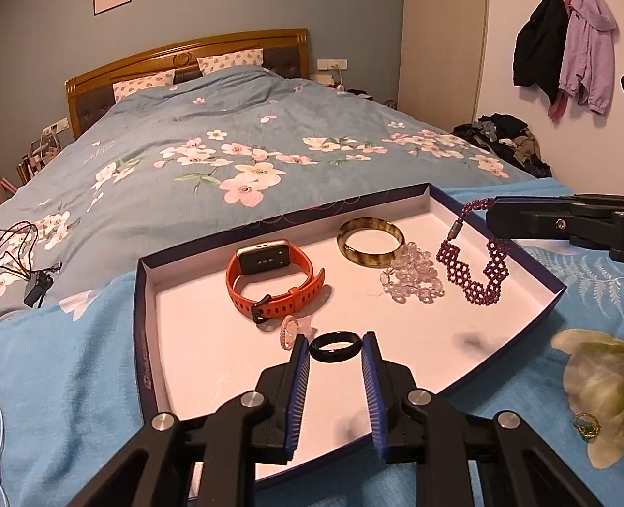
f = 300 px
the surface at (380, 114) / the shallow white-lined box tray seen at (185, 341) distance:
109.4 centimeters
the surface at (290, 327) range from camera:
19.4 centimeters
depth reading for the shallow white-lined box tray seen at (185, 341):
19.0 centimeters
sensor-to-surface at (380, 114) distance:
103.8 centimeters
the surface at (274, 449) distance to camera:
6.5 centimeters
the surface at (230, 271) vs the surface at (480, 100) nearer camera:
the surface at (230, 271)
